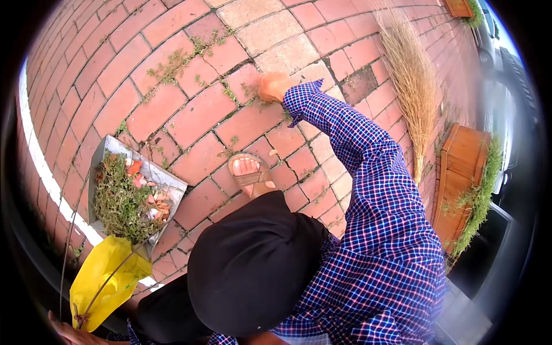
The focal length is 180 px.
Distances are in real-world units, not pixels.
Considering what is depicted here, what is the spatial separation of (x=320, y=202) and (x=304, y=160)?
21.9 cm

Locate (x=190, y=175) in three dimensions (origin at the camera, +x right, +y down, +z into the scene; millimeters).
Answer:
(-258, 23, 514)

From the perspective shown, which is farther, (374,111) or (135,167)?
(374,111)

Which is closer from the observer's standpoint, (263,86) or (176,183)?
(263,86)

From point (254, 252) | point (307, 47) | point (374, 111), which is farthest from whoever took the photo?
point (374, 111)

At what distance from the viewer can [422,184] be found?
1.01 m

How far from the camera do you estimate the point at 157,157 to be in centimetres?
46.0

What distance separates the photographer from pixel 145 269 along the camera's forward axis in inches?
16.13

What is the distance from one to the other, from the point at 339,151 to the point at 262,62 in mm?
357

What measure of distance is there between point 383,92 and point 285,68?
47.3 centimetres

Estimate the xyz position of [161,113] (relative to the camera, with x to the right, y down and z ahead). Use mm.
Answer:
(-322, -159, 424)

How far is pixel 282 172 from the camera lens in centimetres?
60.5

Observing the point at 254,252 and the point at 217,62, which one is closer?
the point at 254,252

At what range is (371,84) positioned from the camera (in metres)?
0.60

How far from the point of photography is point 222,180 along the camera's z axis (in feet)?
1.80

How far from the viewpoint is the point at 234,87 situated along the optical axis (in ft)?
1.52

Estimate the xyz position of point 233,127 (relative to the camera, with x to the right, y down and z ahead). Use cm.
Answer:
(-11.4, -12.1, 50.5)

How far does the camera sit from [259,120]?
0.52m

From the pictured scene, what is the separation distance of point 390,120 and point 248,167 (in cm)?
69.7

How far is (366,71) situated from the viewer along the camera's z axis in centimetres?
57.2

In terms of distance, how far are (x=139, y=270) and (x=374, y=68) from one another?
117.9 centimetres

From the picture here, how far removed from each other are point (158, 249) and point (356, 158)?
0.77 meters

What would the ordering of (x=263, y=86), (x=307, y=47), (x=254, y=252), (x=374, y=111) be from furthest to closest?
(x=374, y=111) > (x=307, y=47) > (x=263, y=86) > (x=254, y=252)
